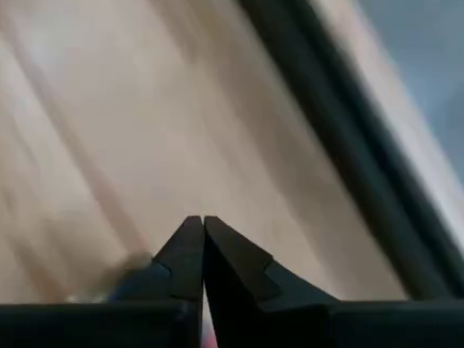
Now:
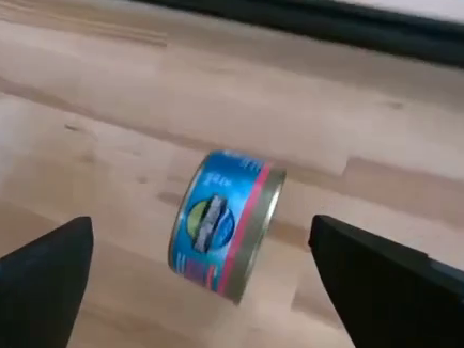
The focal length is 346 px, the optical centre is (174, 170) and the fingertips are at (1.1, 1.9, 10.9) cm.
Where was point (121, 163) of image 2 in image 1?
[0, 151]
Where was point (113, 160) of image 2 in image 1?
out of view
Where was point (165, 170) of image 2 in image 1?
[48, 211]
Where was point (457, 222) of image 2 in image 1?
out of view
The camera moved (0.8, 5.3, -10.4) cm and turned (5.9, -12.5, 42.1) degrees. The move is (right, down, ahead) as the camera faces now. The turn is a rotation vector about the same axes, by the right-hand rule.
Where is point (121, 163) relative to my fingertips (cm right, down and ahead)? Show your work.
In image 1: (0, 151)
Lens distortion: small
With the camera's turn undone = (0, 151) rotated by (-5.9, 12.5, -42.1) degrees = (120, 273)
Shift in y = 273 - 163 = 110 px
Pixels from centre = 273 - 170 = 103 px
Depth = (focal length * move down - pixels from centre * move ahead) / shift = (346 * 5.3 - 103 * (-10.4)) / 110 = (1833.8 - (-1071.2)) / 110 = 2905 / 110 = 26.4 cm
Right of the camera = (x - centre x) * depth / focal length = (121 - 174) * 26.4 / 346 = -4.0 cm
Down from the camera = (y - centre y) * depth / focal length = (163 - 170) * 26.4 / 346 = -0.5 cm
From the fingertips = (right, down, depth) - fingertips = (-4.0, -0.5, 26.4) - (1.1, 1.9, 10.9) = (-5.1, -2.4, 15.5) cm
Between the fingers? no
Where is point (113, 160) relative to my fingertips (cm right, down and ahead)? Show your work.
In image 1: out of view, so can't triangulate
Depth by eye: about 27.5 cm
Right of the camera = (x - centre x) * depth / focal length = (113 - 174) * 27.5 / 346 = -4.8 cm
Down from the camera = (y - centre y) * depth / focal length = (160 - 170) * 27.5 / 346 = -0.8 cm
From the fingertips = (right, down, depth) - fingertips = (-4.8, -0.8, 27.5) - (1.1, 1.9, 10.9) = (-5.9, -2.7, 16.6) cm
Between the fingers? no
